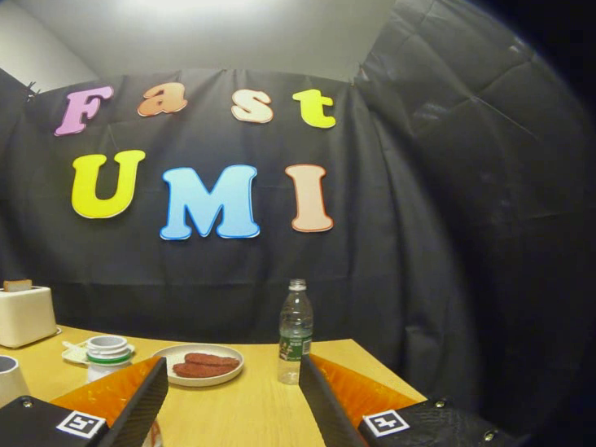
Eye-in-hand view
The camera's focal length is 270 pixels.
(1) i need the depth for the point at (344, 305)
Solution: ~89.7 cm
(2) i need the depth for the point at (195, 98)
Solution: ~93.5 cm
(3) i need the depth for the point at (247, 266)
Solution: ~83.9 cm
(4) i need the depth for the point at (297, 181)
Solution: ~95.3 cm
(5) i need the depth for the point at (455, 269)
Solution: ~79.9 cm
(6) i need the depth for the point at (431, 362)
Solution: ~73.1 cm
